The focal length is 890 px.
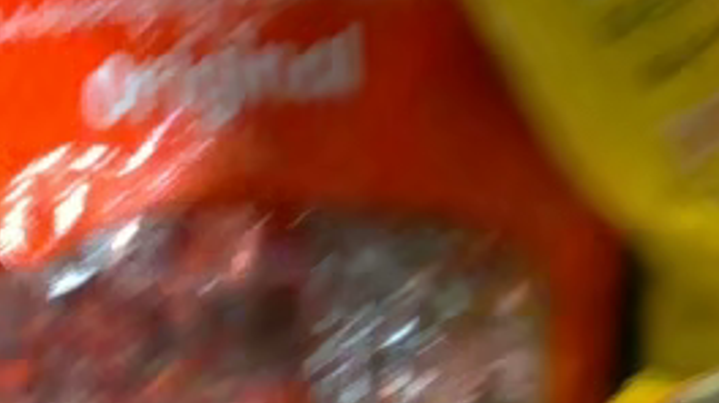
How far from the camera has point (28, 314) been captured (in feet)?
0.367

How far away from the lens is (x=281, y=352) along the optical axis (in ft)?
0.363

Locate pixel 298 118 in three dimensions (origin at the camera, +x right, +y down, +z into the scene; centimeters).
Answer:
(-0.7, -1.0, 10.3)

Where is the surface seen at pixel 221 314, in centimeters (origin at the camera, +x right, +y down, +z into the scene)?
(-1.7, 1.4, 10.9)

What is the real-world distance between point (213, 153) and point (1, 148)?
0.026m

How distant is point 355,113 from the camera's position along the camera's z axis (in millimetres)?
103

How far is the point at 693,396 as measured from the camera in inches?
4.49

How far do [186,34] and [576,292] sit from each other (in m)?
0.058

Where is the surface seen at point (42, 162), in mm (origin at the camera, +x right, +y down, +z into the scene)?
(-38, -5, 105)

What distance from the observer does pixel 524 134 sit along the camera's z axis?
10.7cm

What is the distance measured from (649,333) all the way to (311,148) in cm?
5.1

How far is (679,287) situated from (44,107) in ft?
0.264

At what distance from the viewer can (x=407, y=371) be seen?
112 mm

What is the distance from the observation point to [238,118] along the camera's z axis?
103 millimetres

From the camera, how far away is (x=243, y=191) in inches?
4.11

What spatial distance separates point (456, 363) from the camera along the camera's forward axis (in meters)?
0.113
